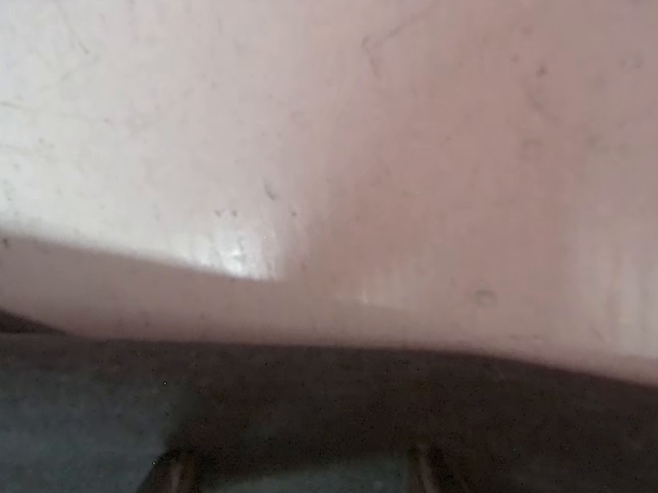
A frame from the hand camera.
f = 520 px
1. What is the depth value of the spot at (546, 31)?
68 mm.
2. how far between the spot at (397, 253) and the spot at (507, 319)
20 mm.
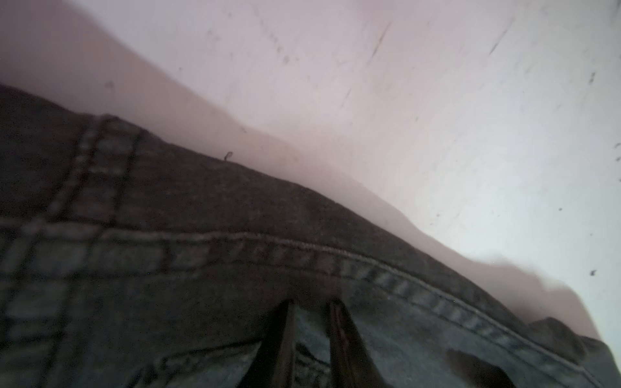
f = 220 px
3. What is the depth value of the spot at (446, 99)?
90 mm.
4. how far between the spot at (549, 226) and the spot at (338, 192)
115 mm.
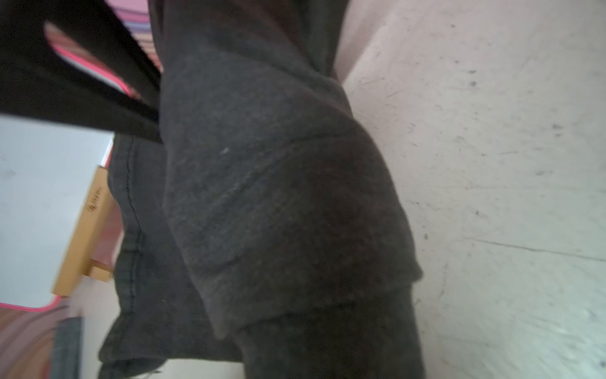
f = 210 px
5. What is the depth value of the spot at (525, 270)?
81 mm.
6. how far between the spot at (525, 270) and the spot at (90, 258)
490 mm.
